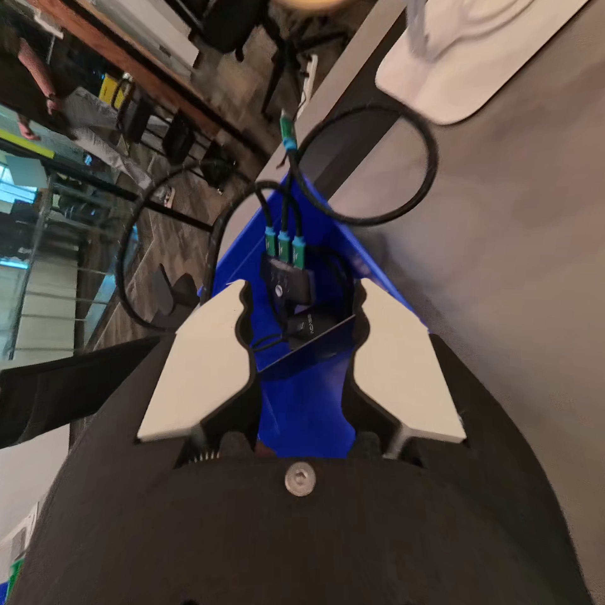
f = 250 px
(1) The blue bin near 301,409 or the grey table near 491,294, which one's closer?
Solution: The grey table.
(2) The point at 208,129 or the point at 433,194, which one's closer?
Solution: The point at 433,194.
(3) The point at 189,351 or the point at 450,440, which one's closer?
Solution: The point at 450,440.
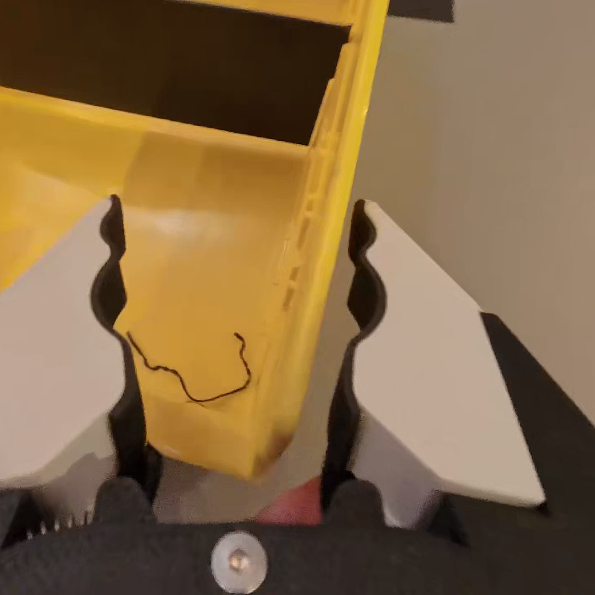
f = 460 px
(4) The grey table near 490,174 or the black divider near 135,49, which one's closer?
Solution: The black divider.
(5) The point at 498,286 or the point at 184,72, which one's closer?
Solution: The point at 184,72.
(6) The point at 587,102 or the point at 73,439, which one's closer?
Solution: The point at 73,439.
